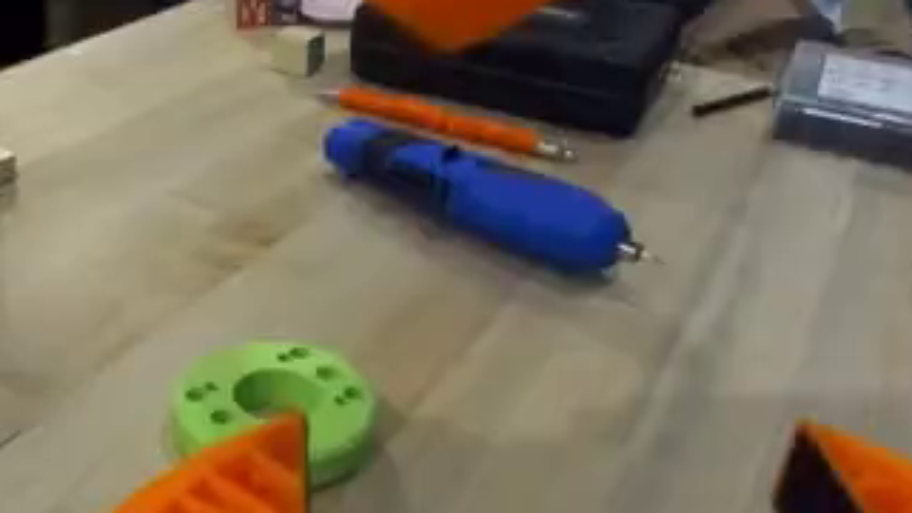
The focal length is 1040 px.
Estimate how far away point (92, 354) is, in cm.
50.0
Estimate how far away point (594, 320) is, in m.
0.556
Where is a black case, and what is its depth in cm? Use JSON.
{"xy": [574, 72], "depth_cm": 75.3}
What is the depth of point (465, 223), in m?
0.611
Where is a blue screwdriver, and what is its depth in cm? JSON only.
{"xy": [517, 206], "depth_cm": 58.5}
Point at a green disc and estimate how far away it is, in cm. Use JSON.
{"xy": [269, 377], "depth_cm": 46.6}
